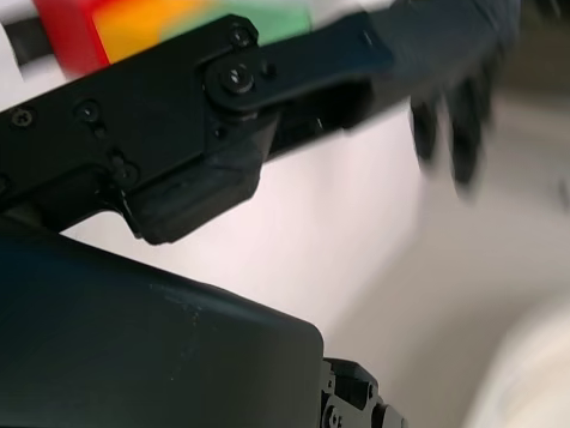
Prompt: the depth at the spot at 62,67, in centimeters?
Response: I'd say 26.3 cm.

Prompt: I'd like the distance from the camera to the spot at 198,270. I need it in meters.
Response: Maybe 0.451 m.

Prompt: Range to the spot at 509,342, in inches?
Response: Somewhere near 45.0 in.

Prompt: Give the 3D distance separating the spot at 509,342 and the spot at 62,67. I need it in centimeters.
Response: ~117.6 cm

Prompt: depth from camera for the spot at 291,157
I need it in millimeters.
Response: The depth is 507 mm.

